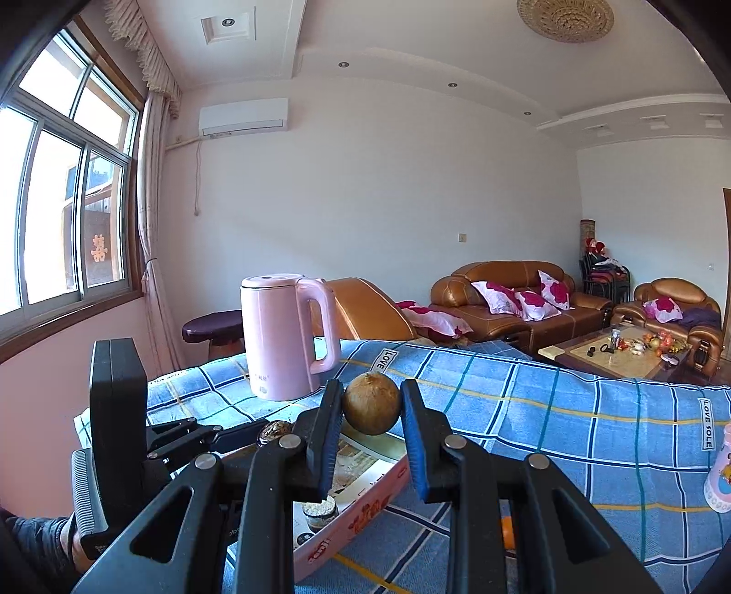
How far off is the spot at pixel x=411, y=376 from whoever took this picture? No need to be exact. -> 0.5 m
How far off is the spot at pixel x=389, y=224 from whoever took this picture? No need to be exact. -> 2.5 m
How far off is the spot at pixel x=559, y=269 from whoever took this picture? No need to be exact. -> 2.8 m
How far off is the spot at pixel x=375, y=173 from whoever took this picture? No need to be exact. -> 2.3 m
How far off is the spot at pixel x=550, y=193 from whoever took this picture? No need to be exact. -> 3.0 m
How far off is the spot at pixel x=453, y=242 from whoever took this picture? No need to be exact. -> 2.7 m
